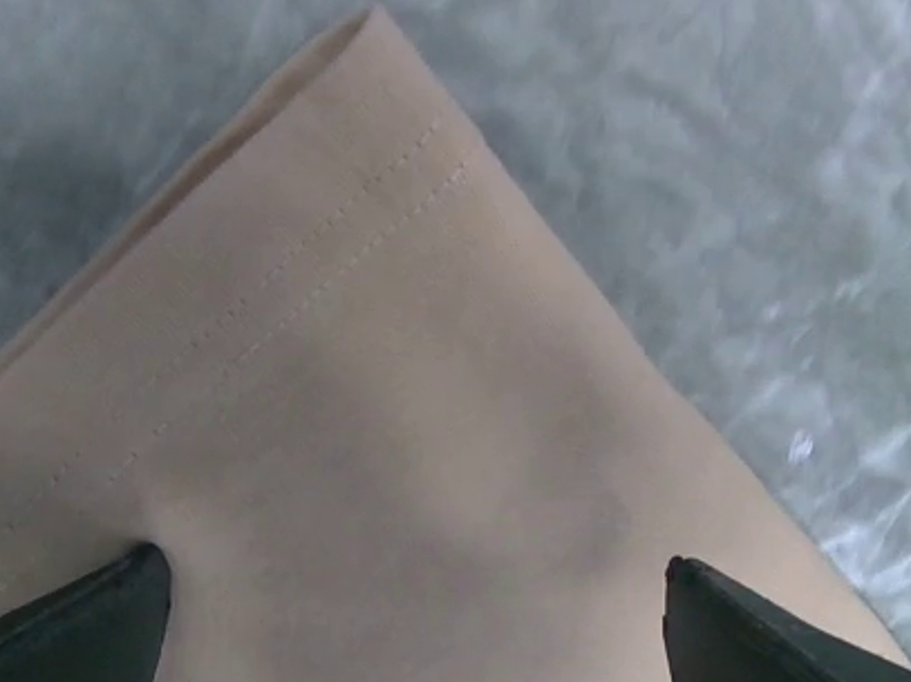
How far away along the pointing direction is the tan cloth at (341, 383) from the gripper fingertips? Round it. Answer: 1 inch or so.
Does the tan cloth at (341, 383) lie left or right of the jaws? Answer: From what I can see, left.
